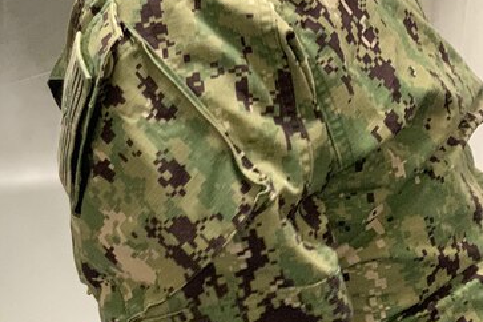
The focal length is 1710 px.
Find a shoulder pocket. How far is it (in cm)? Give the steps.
Location: (83, 99)
Opposite edges: (72, 210), (101, 13)
Span in pixels = √((101 - 72)² + (210 - 13)²) = 199 px
True span ≈ 12.1 cm
Distance from the camera = focal length × true span / span in pixels = 1710 × 12.1 / 199 = 104.0 cm
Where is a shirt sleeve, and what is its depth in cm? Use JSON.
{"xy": [212, 250], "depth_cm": 103.4}
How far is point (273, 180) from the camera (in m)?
1.022
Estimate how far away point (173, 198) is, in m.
1.029
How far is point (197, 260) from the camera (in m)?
1.039
